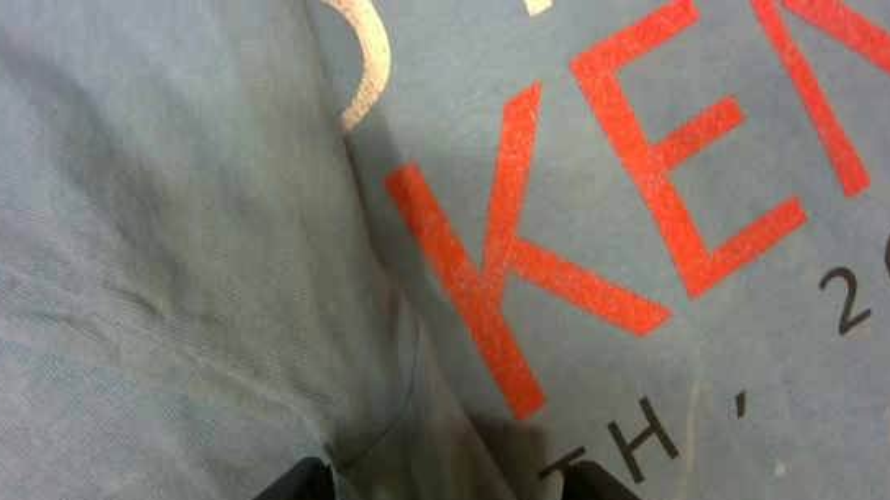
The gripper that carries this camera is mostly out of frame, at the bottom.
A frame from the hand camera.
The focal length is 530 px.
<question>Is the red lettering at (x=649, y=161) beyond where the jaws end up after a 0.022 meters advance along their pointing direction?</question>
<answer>yep</answer>
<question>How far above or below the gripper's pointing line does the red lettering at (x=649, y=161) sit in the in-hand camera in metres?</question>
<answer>0.050 up</answer>
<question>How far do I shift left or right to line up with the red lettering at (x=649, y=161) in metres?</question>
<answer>0.043 to the right</answer>
